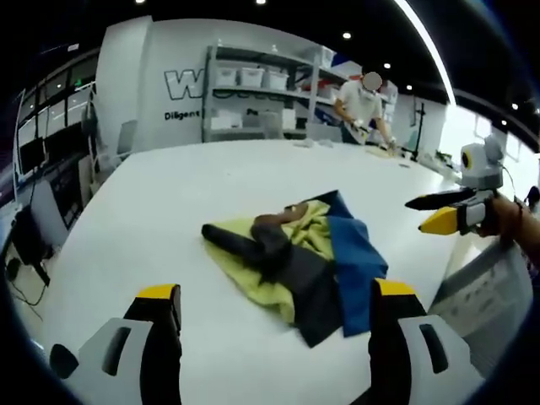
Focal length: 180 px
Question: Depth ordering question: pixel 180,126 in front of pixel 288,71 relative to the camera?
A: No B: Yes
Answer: B: Yes

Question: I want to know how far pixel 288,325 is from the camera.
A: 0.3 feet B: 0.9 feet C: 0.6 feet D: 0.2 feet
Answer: C: 0.6 feet

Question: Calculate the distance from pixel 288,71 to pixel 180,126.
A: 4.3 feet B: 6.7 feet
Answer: B: 6.7 feet

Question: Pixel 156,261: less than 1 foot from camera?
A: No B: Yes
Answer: B: Yes

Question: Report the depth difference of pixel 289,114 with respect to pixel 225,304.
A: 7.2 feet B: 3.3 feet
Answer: A: 7.2 feet

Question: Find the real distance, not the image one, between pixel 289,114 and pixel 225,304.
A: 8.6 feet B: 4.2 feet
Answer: A: 8.6 feet

